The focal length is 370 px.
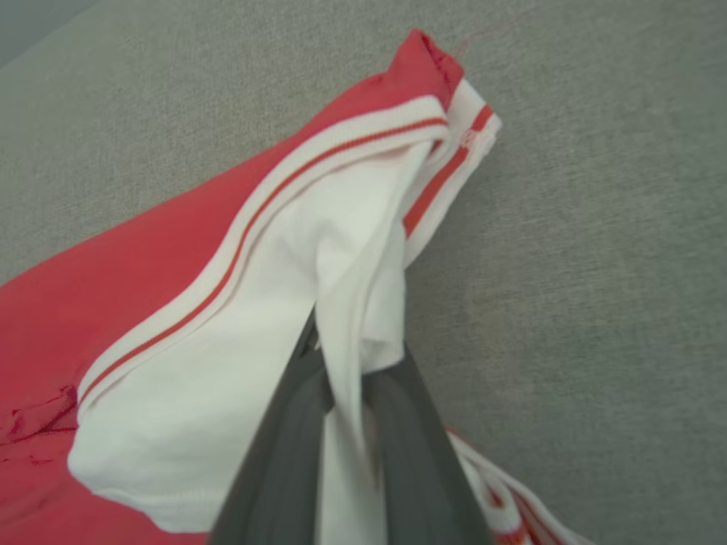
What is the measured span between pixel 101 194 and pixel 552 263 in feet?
0.696

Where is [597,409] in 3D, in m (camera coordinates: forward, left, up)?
(0.116, -0.070, -0.042)

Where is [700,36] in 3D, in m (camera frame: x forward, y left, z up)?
(0.126, -0.113, 0.080)

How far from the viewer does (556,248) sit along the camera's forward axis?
125 millimetres

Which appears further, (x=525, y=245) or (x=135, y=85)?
(x=135, y=85)

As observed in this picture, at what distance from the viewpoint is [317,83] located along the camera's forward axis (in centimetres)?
16.1

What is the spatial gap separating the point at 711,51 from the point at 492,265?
102 mm

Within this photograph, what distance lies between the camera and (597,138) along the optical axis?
0.128 metres

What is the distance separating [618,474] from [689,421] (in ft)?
0.082

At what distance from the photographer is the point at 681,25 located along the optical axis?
12.8 centimetres

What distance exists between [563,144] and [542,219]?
27mm

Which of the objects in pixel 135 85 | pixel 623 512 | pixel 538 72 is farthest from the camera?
pixel 135 85

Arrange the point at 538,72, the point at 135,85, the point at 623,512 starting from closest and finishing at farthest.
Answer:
the point at 623,512 → the point at 538,72 → the point at 135,85

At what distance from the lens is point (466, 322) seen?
0.422ft

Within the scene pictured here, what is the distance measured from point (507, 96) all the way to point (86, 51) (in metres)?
0.255

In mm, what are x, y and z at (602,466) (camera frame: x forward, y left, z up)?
(113, -71, -58)

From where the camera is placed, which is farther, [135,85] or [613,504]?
[135,85]

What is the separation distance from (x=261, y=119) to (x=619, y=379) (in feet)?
0.548

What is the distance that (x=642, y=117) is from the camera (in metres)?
0.126

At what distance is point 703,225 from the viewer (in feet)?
0.382

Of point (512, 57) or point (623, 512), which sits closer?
point (623, 512)

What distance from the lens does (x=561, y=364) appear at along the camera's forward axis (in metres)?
0.120

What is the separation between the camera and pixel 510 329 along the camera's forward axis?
0.410 ft
